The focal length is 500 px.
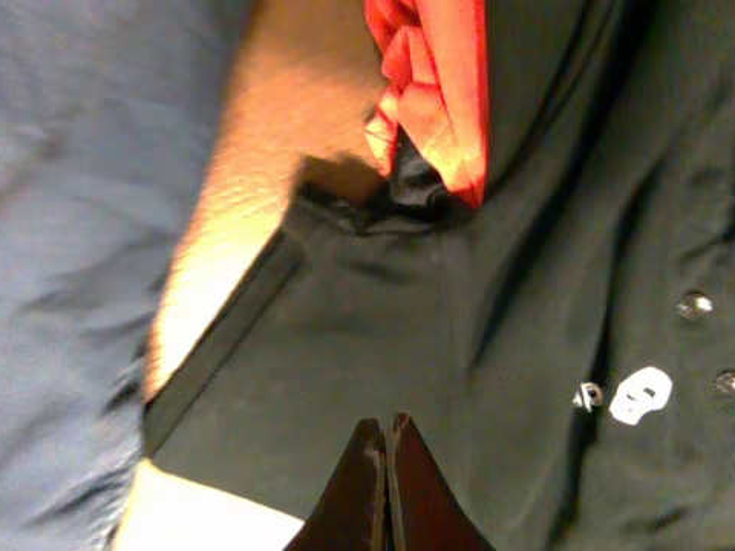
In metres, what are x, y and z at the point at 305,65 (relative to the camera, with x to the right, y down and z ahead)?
(-0.023, -0.080, 0.188)

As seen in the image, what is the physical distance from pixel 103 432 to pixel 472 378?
0.167 meters

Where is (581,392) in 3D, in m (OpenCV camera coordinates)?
(0.093, 0.051, 0.212)

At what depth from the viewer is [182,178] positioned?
0.648 ft

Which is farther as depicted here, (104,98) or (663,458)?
(663,458)

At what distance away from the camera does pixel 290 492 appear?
0.236 m

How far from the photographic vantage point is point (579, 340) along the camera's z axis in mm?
205

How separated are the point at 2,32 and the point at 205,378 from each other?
0.495ft

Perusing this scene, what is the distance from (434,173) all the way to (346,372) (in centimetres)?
9.3

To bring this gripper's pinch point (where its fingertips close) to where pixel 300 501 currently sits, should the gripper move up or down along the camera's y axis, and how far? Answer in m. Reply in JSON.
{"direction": "down", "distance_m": 0.073}

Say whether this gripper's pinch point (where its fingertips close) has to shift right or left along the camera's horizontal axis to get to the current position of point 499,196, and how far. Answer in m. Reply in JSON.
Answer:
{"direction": "right", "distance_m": 0.049}

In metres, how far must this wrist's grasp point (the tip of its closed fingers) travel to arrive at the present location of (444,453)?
0.138

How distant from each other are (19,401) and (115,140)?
0.124 metres

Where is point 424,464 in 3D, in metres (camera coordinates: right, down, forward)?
(0.008, 0.028, 0.073)

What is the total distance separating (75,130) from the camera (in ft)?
0.626

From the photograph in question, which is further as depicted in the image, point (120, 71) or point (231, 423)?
point (231, 423)

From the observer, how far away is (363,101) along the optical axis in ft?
0.633

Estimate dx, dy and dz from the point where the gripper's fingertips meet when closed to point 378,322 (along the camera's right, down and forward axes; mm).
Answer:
(3, -15, 116)

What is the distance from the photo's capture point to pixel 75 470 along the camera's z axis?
9.08 inches

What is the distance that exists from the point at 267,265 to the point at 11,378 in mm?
122

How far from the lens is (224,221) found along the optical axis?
203 mm

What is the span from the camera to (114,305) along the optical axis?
0.690ft

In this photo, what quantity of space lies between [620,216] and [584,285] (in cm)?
3.0

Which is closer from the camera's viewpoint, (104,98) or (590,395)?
(104,98)

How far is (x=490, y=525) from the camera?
0.737 ft
